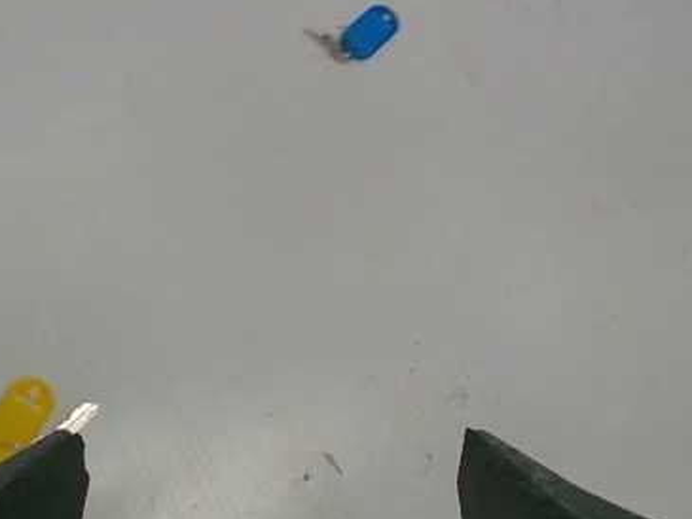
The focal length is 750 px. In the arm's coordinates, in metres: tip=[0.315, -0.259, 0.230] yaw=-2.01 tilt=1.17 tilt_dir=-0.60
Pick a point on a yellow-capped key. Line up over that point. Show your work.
Yellow-capped key: at (14, 425)
Where the gripper would land: (112, 504)
Offset right in the picture ≈ -0.047 m
Offset up in the picture ≈ 0.033 m
Picture right, in the arm's axes = (cos(yaw), sin(yaw)) = (cos(-2.01), sin(-2.01)) = (-0.425, -0.905)
Picture up, in the arm's axes = (-sin(yaw), cos(yaw)) = (0.905, -0.425)
Move = offset right · picture right + offset up · picture up = -0.047 · (-0.425, -0.905) + 0.033 · (0.905, -0.425) = (0.050, 0.029) m
Goal = tip + move = (0.315, -0.259) + (0.050, 0.029) = (0.365, -0.230) m
Length of the move = √(0.050² + 0.029²) = 0.058 m
Lined up already (within 0.02 m)? 0.058 ≥ 0.02, so no
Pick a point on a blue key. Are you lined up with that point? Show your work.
Blue key: at (372, 31)
Where the gripper would land: (112, 504)
Offset right in the picture ≈ 0.134 m
Offset up in the picture ≈ 0.283 m
Picture right, in the arm's axes = (cos(yaw), sin(yaw)) = (cos(-2.01), sin(-2.01)) = (-0.425, -0.905)
Picture up, in the arm's axes = (-sin(yaw), cos(yaw)) = (0.905, -0.425)
Move = offset right · picture right + offset up · picture up = 0.134 · (-0.425, -0.905) + 0.283 · (0.905, -0.425) = (0.199, -0.242) m
Goal = tip + move = (0.315, -0.259) + (0.199, -0.242) = (0.514, -0.501) m
Length of the move = √(0.199² + (-0.242)²) = 0.313 m
Lined up (within 0.02 m)? 0.313 ≥ 0.02, so no
